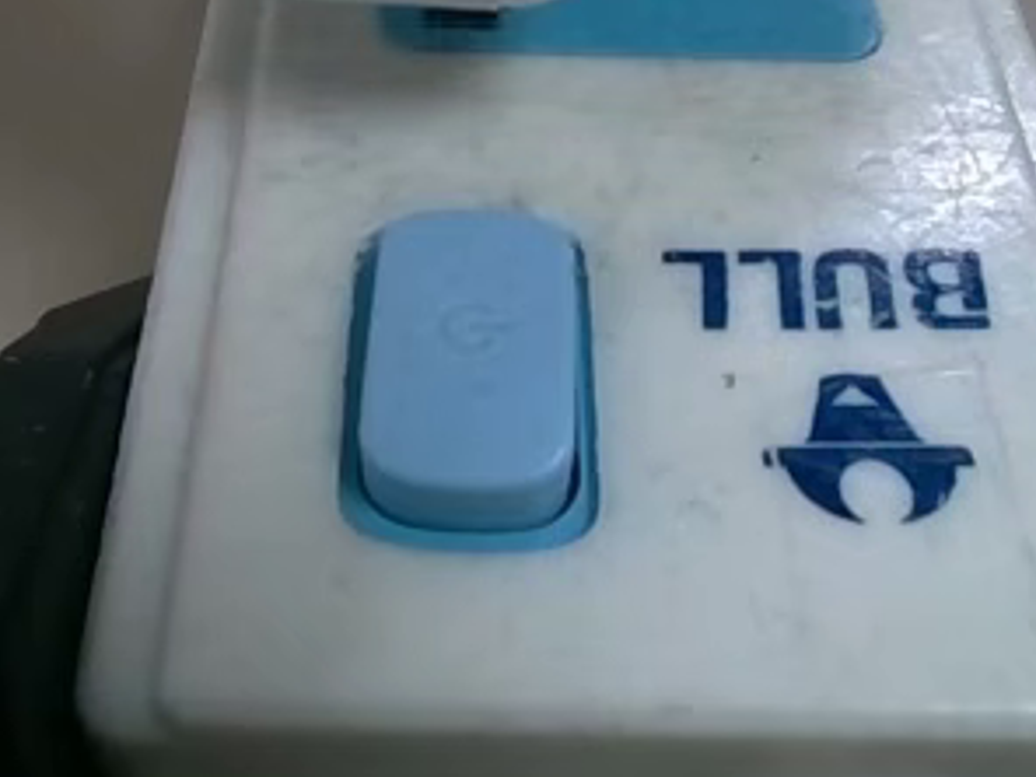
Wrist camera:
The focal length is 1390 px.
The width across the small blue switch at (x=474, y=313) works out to 0.012 m.
